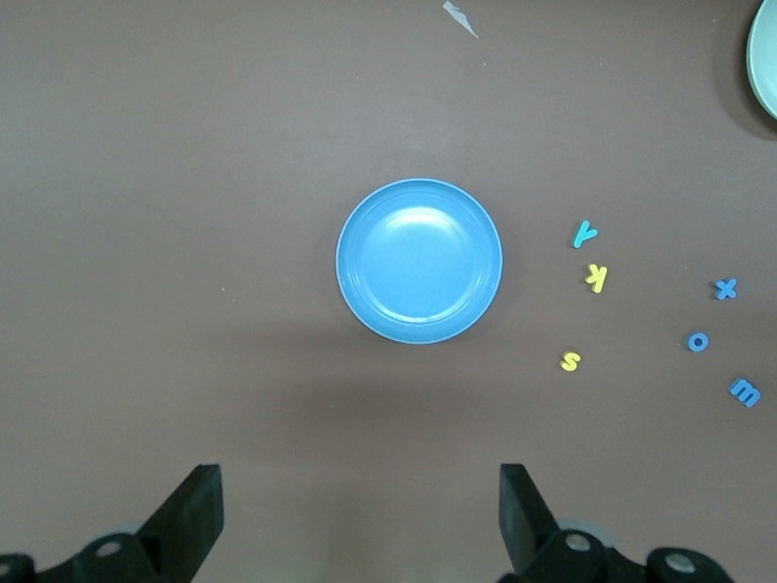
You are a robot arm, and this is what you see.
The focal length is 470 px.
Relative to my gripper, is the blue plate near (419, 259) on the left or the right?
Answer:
right
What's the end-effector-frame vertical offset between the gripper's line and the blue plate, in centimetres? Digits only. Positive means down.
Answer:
-7.2
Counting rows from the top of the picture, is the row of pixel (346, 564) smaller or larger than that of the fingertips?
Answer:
larger
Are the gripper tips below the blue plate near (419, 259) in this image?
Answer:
yes
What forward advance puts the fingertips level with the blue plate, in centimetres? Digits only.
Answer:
42.0
